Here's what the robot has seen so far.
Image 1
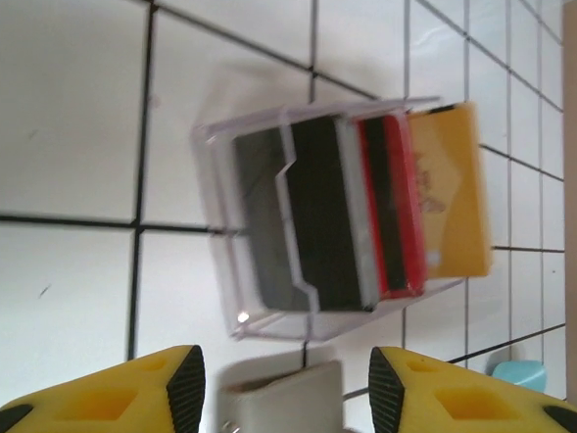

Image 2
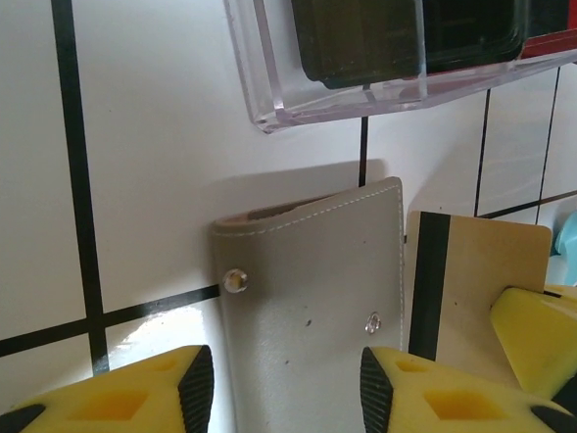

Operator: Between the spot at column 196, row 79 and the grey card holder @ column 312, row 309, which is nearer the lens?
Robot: The spot at column 196, row 79
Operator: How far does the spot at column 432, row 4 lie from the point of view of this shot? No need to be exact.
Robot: 4 inches
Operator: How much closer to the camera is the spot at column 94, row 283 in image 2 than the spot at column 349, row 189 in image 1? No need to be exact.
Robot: 3 inches
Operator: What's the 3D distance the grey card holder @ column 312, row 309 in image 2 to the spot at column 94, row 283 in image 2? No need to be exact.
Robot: 3 inches
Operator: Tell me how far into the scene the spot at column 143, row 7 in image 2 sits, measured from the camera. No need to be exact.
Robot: 4 inches
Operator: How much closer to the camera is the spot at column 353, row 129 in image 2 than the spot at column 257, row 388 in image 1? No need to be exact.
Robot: 2 inches
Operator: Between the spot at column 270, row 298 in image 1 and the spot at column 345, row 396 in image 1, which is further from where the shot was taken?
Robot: The spot at column 345, row 396 in image 1
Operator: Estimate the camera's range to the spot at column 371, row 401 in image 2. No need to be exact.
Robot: 3 inches
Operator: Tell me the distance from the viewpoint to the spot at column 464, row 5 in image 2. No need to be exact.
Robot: 4 inches
